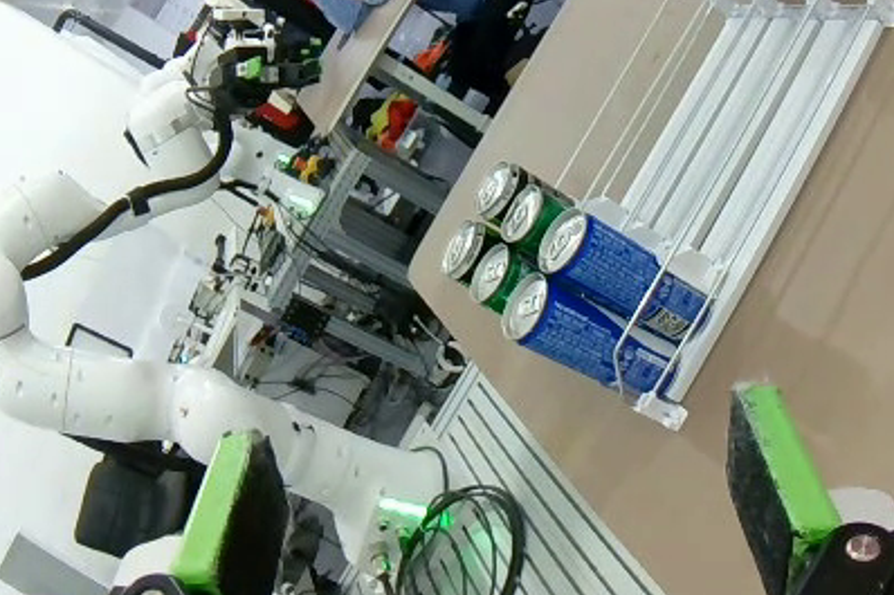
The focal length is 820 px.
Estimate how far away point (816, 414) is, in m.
0.498
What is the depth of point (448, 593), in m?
0.954
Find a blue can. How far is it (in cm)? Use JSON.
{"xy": [585, 252], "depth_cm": 55.9}
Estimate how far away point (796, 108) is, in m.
0.657
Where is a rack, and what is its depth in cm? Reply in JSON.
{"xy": [704, 174], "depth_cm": 71.8}
